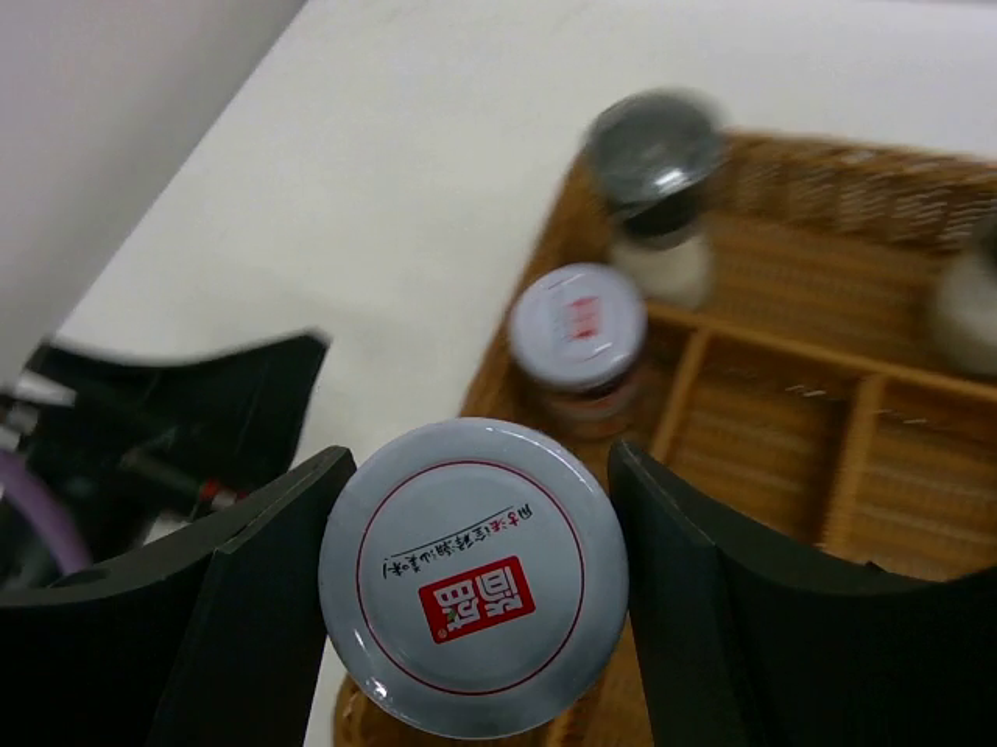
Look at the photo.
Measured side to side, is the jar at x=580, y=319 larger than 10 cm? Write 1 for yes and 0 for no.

0

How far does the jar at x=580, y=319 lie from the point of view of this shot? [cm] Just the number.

28.9

